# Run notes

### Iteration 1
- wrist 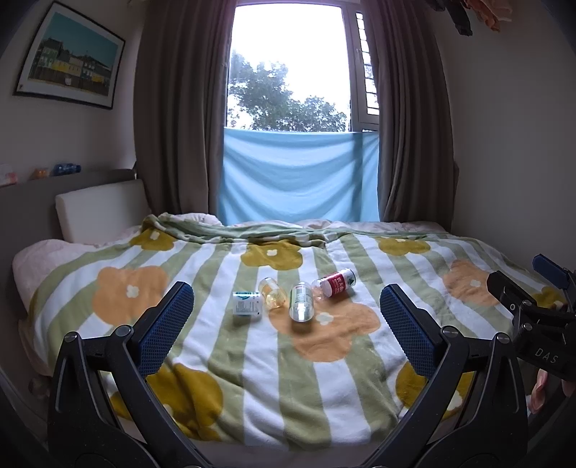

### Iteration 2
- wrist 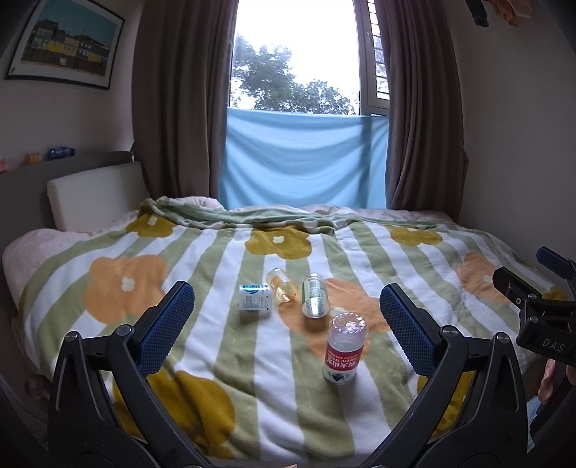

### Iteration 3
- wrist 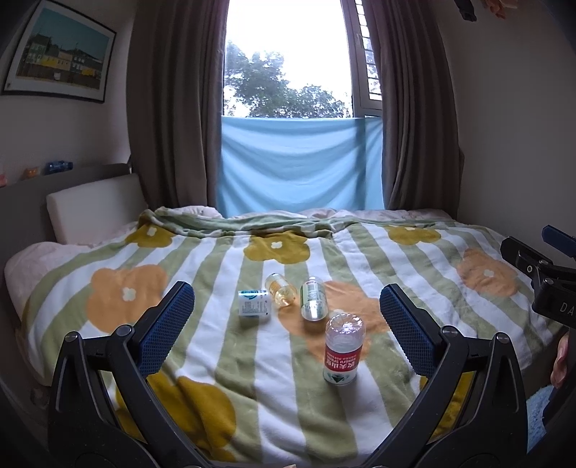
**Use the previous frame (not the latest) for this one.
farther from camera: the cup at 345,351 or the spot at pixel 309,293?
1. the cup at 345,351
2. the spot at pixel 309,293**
2

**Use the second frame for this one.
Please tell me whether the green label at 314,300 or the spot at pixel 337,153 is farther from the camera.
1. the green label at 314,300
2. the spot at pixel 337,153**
2

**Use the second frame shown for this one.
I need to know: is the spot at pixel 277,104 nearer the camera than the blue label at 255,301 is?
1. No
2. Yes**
1

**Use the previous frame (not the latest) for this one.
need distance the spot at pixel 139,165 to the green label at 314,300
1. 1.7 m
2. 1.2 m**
2

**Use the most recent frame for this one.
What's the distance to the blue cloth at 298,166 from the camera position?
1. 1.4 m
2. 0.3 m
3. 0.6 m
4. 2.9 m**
1

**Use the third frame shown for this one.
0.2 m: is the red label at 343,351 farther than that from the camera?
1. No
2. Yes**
2

